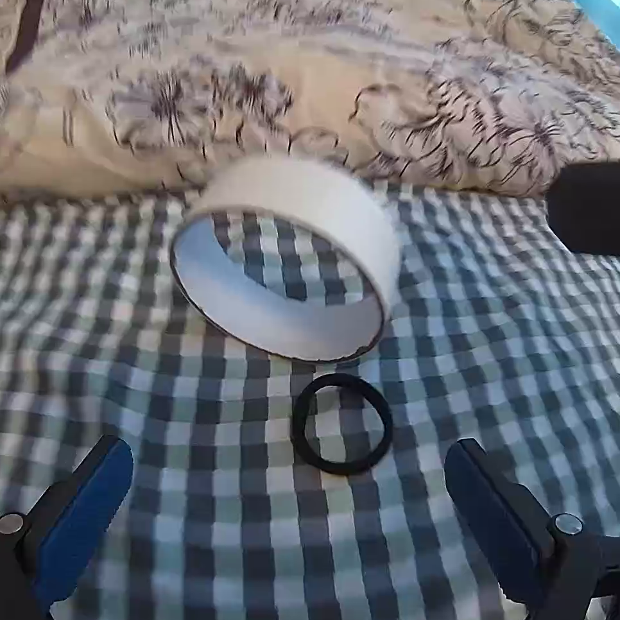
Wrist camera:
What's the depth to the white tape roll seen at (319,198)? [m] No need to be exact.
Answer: 0.11 meters
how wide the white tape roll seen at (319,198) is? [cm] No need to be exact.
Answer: 7 centimeters
